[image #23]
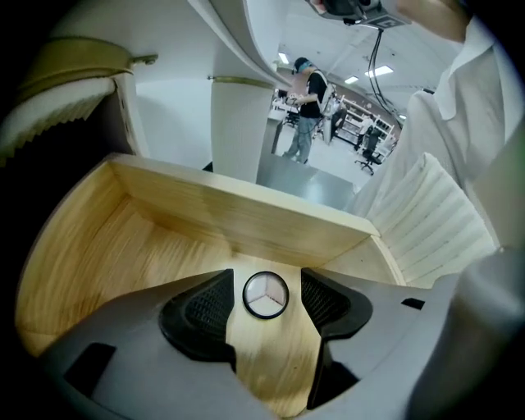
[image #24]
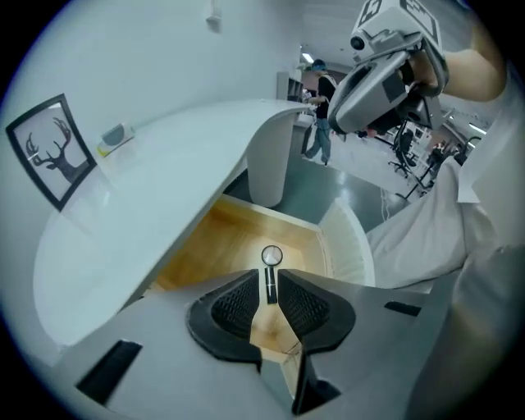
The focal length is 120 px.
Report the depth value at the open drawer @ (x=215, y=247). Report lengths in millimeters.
Approximately 289 millimetres
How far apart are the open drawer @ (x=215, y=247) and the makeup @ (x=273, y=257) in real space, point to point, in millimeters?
Approximately 141 millimetres
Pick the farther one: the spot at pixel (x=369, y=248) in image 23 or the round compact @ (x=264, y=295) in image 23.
The round compact @ (x=264, y=295) in image 23
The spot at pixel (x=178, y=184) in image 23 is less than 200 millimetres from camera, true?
Yes
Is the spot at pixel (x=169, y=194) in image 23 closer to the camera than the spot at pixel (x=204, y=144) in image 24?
Yes
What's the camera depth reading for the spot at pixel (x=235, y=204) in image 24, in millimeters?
Approximately 256 millimetres
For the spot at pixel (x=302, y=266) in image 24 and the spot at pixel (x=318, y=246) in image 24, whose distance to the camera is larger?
The spot at pixel (x=302, y=266) in image 24
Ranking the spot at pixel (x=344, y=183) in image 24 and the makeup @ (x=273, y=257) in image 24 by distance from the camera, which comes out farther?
The spot at pixel (x=344, y=183) in image 24
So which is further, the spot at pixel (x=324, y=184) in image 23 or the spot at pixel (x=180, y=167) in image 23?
The spot at pixel (x=324, y=184) in image 23
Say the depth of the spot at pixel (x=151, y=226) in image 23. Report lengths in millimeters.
Approximately 140 millimetres
